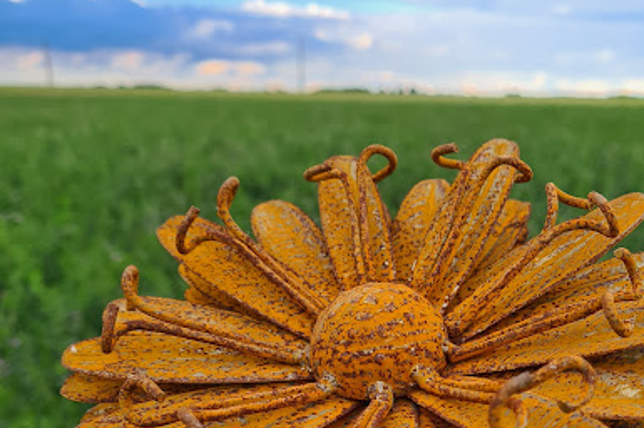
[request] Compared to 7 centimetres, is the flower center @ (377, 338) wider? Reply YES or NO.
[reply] NO
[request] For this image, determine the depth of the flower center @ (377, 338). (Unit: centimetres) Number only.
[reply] 29.4
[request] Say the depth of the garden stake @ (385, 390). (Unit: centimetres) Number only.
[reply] 29.6
